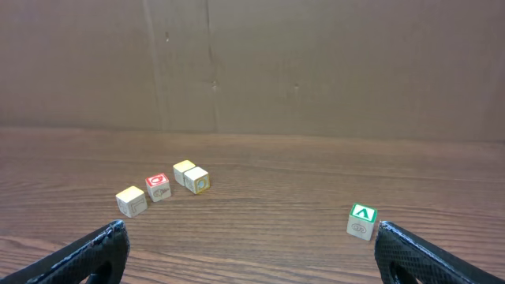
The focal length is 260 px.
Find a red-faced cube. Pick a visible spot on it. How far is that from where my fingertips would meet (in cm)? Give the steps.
Where the fingertips would meet: at (249, 234), depth ≈ 9.5 cm
Red-faced cube: at (156, 182), depth ≈ 40.6 cm
Forward = object depth - fingertip depth = 40.6 - 9.5 = 31.1 cm
Right of the fingertips ≈ -14.8 cm
Down from the fingertips ≈ 3.1 cm
Total distance = sqrt(forward^2 + right^2 + down^2) = sqrt(31.1^2 + (-14.8)^2 + 3.1^2) = 34.6 cm
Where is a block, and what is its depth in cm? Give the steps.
Pixel: (360, 224)
Opposite edges: (357, 237), (365, 206)
Apparent size = sqrt((365 - 357)^2 + (237 - 206)^2) = 32 px
True size ≈ 4.1 cm
Depth = focal length * true size / apparent size = 260 * 4.1 / 32 = 33.3 cm
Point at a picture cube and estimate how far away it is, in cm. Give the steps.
Pixel: (197, 180)
Opposite edges: (193, 168), (201, 192)
Apparent size = sqrt((201 - 193)^2 + (192 - 168)^2) = 25 px
True size ≈ 4.2 cm
Depth = focal length * true size / apparent size = 260 * 4.2 / 25 = 43.7 cm
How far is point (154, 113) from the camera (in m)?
0.661
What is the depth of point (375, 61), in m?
0.538
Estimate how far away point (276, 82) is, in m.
0.586
